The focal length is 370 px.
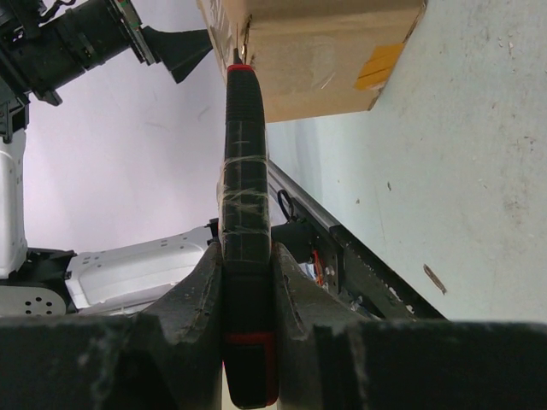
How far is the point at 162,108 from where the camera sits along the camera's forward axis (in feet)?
2.361

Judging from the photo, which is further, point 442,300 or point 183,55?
point 183,55

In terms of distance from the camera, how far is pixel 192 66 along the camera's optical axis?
413mm

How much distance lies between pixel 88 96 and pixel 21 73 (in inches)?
13.46

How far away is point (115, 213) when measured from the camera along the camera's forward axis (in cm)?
76.5

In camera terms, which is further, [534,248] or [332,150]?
[332,150]

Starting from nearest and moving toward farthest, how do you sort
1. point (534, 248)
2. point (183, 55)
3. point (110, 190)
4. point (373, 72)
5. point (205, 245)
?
point (534, 248)
point (373, 72)
point (183, 55)
point (205, 245)
point (110, 190)

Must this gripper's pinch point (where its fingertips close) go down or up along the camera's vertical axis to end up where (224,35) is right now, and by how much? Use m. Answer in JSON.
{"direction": "up", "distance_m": 0.122}

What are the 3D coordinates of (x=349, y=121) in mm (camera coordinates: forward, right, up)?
(374, 76, 84)

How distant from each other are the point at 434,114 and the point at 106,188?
26.30 inches

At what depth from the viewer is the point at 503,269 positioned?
0.222 metres

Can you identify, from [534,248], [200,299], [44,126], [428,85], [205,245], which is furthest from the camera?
[44,126]

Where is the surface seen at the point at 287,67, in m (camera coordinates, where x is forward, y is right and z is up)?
(0.239, 0.009, 0.089)

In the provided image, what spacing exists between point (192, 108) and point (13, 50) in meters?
0.403

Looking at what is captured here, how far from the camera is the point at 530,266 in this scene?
0.203m

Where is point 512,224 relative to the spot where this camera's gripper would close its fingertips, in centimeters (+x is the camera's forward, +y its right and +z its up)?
(6.0, 14.1, 0.8)

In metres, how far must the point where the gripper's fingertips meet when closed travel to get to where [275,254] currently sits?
0.028

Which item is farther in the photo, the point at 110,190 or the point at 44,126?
the point at 110,190

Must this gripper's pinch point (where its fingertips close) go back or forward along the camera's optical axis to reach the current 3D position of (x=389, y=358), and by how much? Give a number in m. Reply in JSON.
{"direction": "back", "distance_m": 0.115}

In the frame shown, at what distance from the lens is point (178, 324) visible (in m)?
0.070

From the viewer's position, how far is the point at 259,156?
140 millimetres

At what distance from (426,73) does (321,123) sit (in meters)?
0.201

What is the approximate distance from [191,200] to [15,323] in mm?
784

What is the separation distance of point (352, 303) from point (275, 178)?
34.6cm

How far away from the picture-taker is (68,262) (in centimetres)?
47.4

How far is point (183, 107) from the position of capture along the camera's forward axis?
2.394ft

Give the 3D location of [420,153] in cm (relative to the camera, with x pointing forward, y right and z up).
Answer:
(27.7, 10.7, 3.8)
